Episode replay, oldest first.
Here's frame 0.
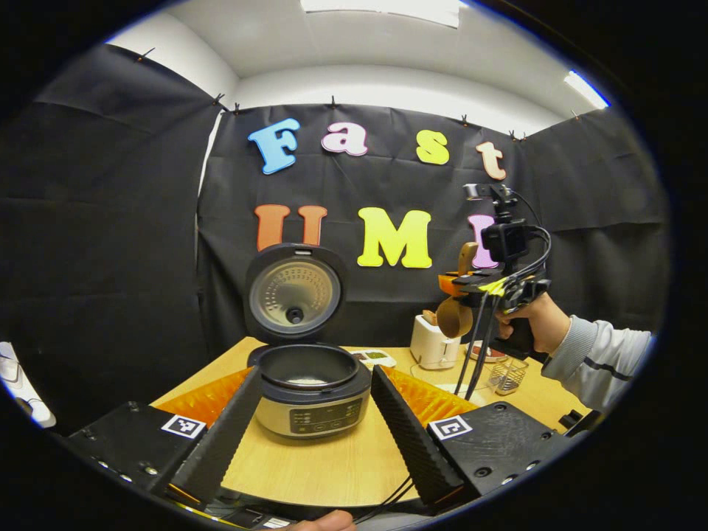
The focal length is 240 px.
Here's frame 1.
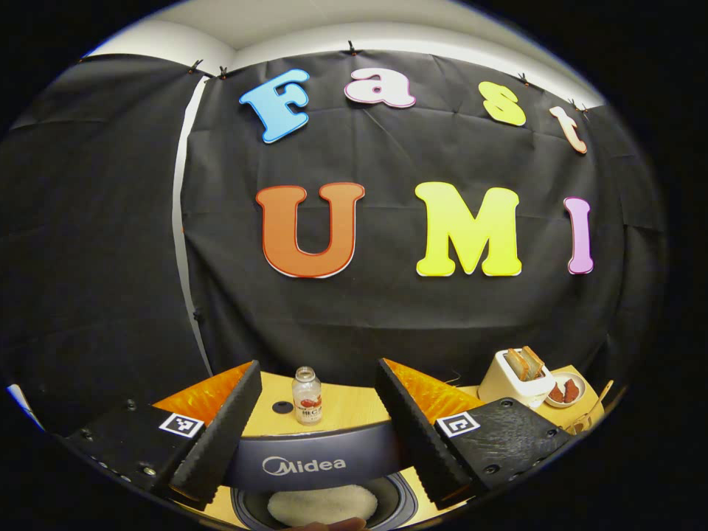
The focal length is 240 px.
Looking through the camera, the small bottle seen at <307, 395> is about 38.6 centimeters away.
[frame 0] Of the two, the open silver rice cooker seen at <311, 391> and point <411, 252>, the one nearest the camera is the open silver rice cooker seen at <311, 391>.
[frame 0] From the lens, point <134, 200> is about 51.8 centimeters away.
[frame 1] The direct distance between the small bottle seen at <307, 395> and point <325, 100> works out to 86.0 centimeters.
